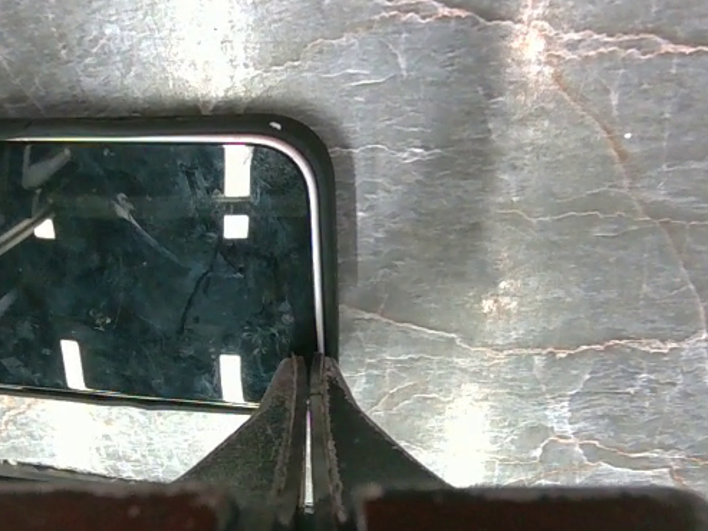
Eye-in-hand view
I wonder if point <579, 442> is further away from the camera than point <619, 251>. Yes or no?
Yes
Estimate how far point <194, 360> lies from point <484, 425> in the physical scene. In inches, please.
It's about 3.1 inches.
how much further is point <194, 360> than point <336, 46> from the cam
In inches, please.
Roughly 1.0 inches farther from the camera.
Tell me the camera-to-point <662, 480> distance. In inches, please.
6.6 inches from the camera.
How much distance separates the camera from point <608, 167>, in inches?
Its depth is about 5.2 inches.
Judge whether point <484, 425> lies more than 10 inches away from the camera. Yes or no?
No
